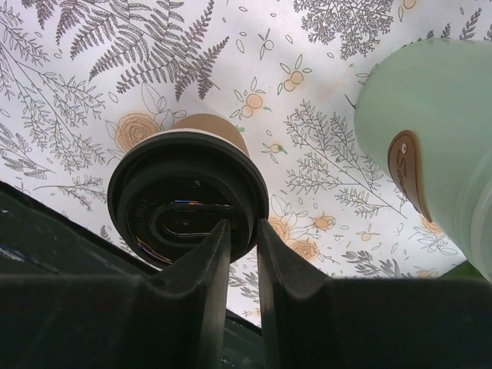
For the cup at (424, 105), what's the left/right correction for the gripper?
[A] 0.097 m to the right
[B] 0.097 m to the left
A
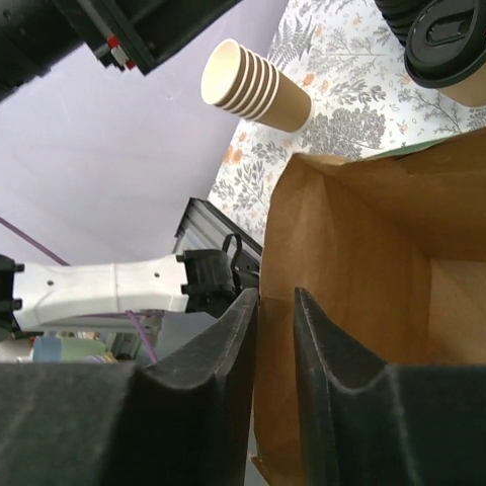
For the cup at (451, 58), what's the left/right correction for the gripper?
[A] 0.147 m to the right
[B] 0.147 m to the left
A
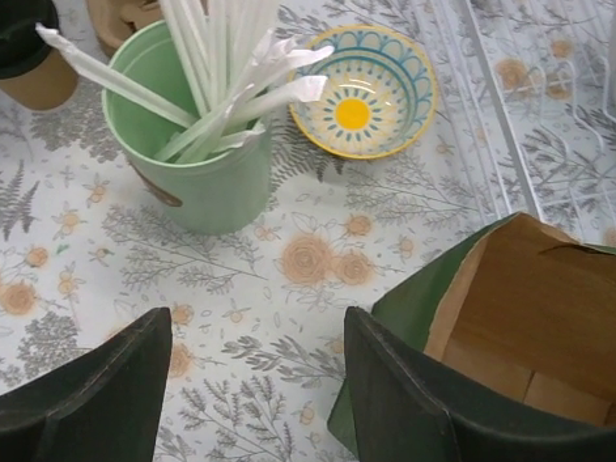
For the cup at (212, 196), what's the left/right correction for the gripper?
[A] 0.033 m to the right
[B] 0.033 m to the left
B
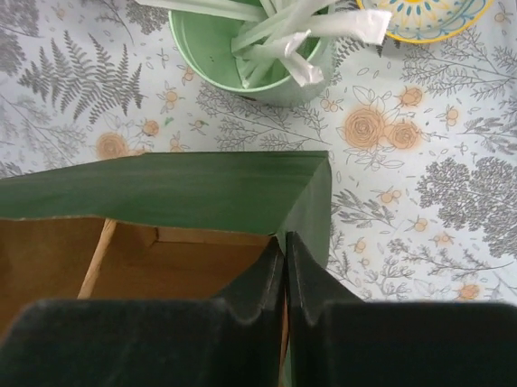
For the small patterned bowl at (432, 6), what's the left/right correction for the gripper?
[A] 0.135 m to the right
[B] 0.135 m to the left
A
